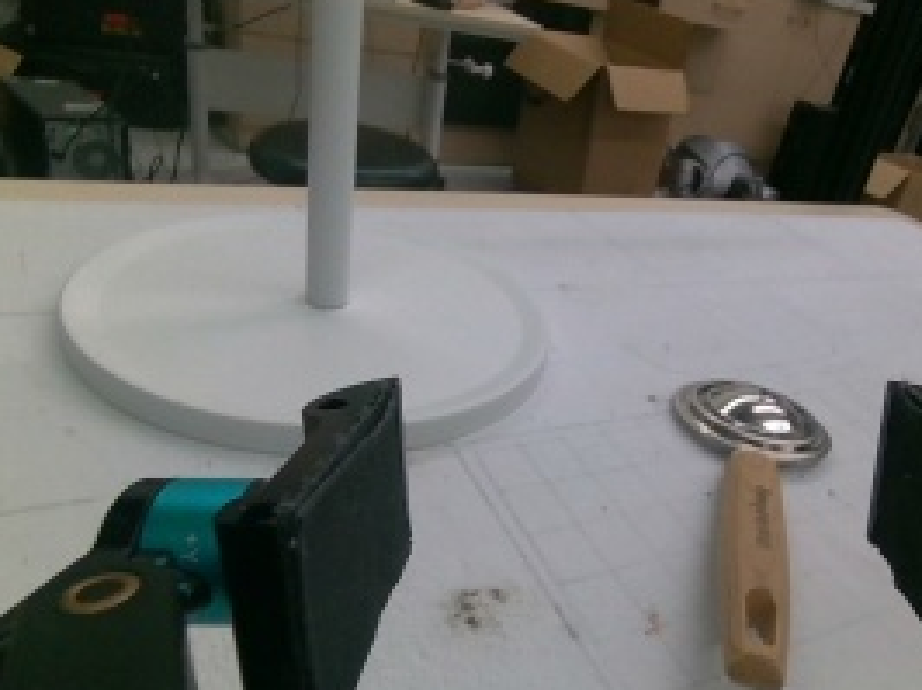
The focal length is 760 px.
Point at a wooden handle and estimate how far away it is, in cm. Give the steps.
Location: (753, 525)
Edges: (722, 570), (788, 570)
Size in pixels = 788 − 722 = 66 px
Actual size ≈ 2.1 cm
Distance = focal length × actual size / size in pixels = 760 × 2.1 / 66 = 24.2 cm
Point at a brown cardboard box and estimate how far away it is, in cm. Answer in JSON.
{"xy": [608, 81], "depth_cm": 221.9}
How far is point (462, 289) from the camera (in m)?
0.395
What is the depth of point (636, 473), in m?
0.303
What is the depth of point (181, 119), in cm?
252.8
